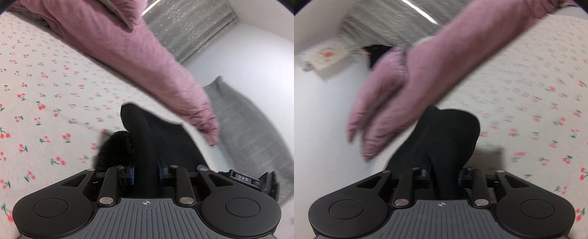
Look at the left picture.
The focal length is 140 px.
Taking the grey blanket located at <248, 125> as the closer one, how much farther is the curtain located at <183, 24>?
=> 64.3 centimeters
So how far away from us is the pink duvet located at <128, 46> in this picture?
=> 39.6 centimeters
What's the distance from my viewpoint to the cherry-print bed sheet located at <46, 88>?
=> 16.9 centimeters
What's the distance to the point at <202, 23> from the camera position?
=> 173.2 centimeters
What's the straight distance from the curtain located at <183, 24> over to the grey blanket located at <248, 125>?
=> 182.3 centimeters
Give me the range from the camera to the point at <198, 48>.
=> 204.0 centimeters
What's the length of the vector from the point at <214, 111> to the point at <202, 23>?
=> 165.1 centimeters
